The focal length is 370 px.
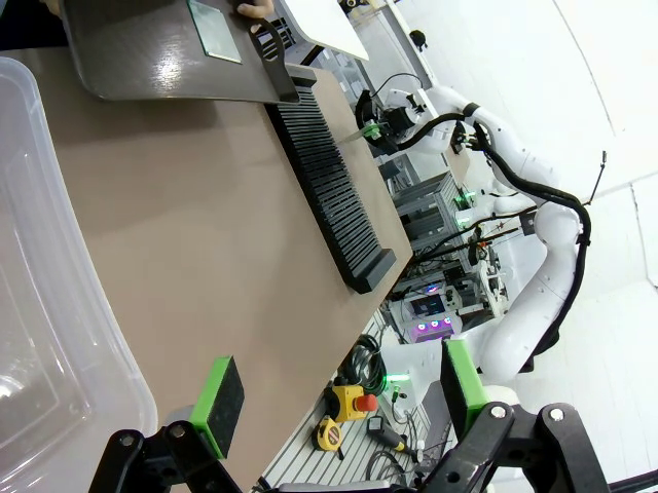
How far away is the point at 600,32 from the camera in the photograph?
104.76 inches

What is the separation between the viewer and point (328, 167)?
76.1 centimetres

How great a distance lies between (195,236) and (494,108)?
13.136ft

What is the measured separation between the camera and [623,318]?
3.245 metres

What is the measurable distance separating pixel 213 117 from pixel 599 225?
448.3 cm

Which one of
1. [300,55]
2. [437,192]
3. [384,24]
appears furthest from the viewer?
[384,24]

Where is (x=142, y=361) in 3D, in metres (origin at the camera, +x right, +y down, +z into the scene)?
(-0.192, 0.113, 0.341)

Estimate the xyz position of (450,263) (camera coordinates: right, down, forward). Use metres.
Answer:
(0.917, 0.087, 2.706)

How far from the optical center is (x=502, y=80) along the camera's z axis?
3.411 metres

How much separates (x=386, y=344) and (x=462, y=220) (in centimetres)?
170.2

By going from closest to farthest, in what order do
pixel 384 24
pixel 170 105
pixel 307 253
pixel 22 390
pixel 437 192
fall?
pixel 22 390, pixel 170 105, pixel 307 253, pixel 437 192, pixel 384 24

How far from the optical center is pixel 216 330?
1.432 feet

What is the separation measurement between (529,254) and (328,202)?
7.326 ft

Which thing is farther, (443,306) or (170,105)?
(443,306)

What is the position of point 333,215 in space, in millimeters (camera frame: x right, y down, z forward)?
(9, -71, 721)

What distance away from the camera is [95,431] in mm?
270

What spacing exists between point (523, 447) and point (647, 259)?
5.031 metres

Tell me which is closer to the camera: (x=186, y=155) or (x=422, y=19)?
(x=186, y=155)

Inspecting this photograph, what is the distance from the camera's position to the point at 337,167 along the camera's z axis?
2.612 feet

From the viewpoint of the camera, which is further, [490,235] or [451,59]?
[451,59]

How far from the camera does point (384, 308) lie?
2.992m

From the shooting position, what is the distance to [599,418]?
261.4 centimetres

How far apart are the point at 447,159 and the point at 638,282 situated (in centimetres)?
341.8
